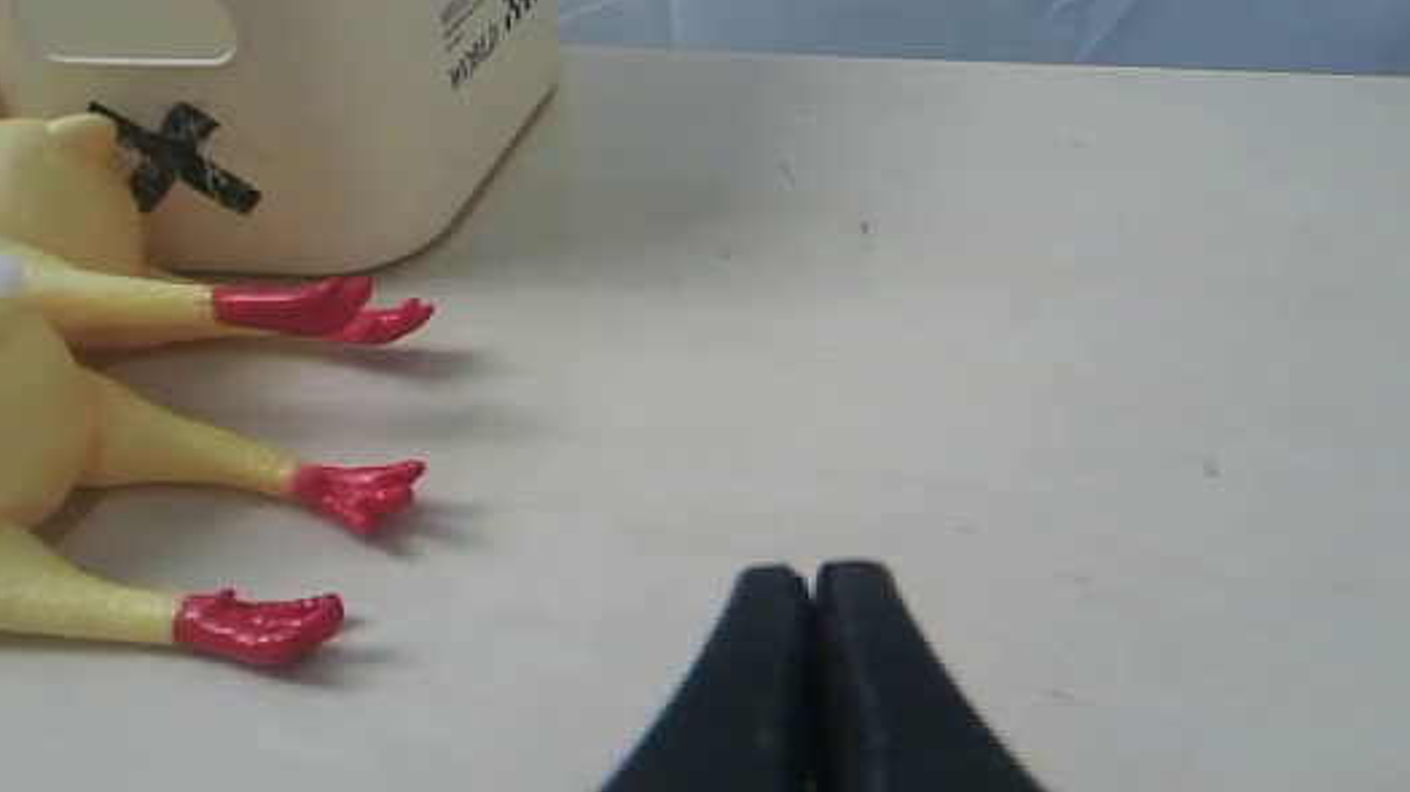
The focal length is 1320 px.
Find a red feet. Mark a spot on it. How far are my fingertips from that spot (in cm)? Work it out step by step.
Where the fingertips would meet: at (829, 677), depth: about 12.0 cm
Red feet: at (256, 629), depth: about 34.1 cm
Forward = object depth - fingertip depth = 34.1 - 12.0 = 22.1 cm
Right of the fingertips: about -14.3 cm
Down from the fingertips: about 4.9 cm
Distance = sqrt(forward^2 + right^2 + down^2) = sqrt(22.1^2 + (-14.3)^2 + 4.9^2) = 26.8 cm
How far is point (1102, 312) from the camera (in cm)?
47.0
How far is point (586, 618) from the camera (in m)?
0.356
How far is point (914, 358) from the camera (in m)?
0.450
